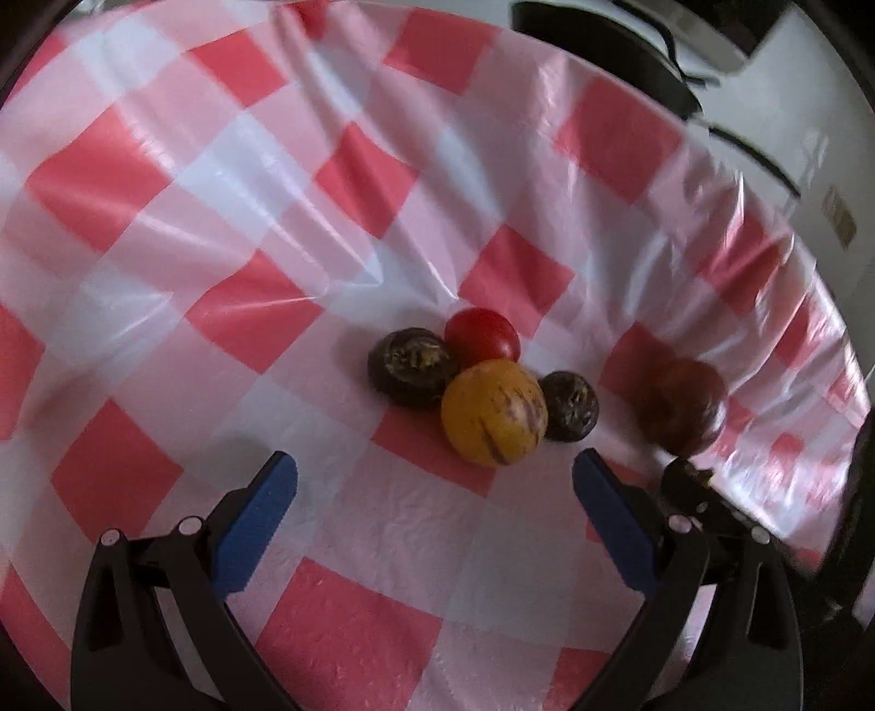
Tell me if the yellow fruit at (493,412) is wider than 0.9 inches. Yes.
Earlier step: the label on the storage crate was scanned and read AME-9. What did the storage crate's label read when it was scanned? The storage crate's label read AME-9.
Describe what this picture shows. A gripper with blue pads reaches toward a cluster of small round items, one yellow, one red and two dark, on a shiny red and white checked cloth, with another reddish-brown round item off to the right.
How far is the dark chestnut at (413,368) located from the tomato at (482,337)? 1.5 inches.
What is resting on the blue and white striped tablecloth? The cloth is actually red and white checked, not blue and white striped, and several small round items rest on it.
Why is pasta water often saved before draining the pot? Its starch helps thicken a sauce and makes it cling to the pasta.
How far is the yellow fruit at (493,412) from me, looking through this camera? 4.7 inches.
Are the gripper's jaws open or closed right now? The gripper is open, with a wide gap between its two jaws.
